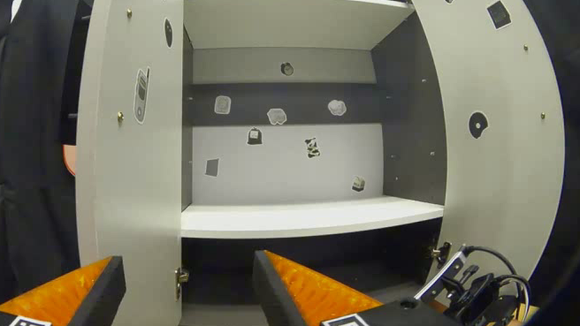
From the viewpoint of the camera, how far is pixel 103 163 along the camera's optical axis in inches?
5.59

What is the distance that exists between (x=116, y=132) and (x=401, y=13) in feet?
2.084

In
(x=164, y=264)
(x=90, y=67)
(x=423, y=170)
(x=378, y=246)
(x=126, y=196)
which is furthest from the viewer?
(x=378, y=246)

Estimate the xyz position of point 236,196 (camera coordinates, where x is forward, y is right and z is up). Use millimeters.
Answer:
(743, -139, -102)

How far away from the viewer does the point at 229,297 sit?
1.644ft

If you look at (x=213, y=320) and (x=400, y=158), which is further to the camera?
(x=400, y=158)

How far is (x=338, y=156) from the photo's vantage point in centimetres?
79.2

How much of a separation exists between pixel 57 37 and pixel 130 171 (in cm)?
105.3

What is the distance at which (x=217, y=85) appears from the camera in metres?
0.712

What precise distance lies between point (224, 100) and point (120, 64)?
0.573 m

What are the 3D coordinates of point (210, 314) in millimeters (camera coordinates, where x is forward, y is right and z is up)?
(424, -109, -308)

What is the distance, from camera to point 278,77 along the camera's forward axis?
0.746 m

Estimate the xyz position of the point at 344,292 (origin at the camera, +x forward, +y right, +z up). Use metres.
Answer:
(0.116, 0.030, -0.066)

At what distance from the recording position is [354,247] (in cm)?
78.6

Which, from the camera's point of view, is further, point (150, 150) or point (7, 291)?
point (7, 291)

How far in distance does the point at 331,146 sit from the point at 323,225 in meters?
0.394

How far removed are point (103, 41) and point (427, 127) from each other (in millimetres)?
593

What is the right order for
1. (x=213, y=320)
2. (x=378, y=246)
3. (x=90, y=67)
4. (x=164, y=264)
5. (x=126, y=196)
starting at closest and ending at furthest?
(x=90, y=67) < (x=126, y=196) < (x=164, y=264) < (x=213, y=320) < (x=378, y=246)

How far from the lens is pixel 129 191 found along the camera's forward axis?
0.610 ft

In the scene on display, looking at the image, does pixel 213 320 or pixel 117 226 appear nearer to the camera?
pixel 117 226

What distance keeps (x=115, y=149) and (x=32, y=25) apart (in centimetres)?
116.1

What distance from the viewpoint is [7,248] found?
578mm

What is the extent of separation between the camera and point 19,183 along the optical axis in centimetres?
65.1
